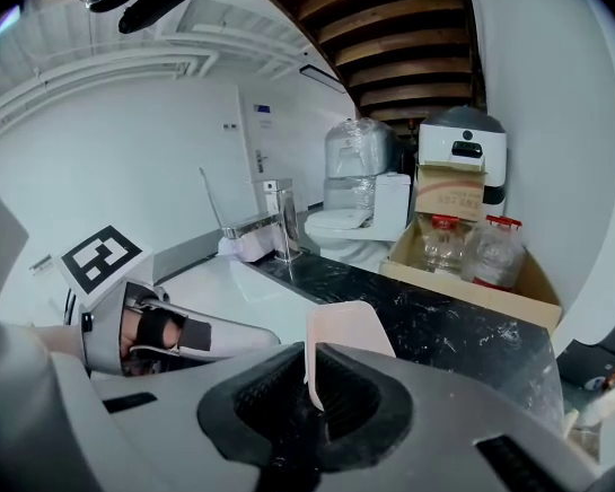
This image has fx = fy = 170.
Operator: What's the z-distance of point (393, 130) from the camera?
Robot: 3.8 ft
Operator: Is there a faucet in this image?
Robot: Yes
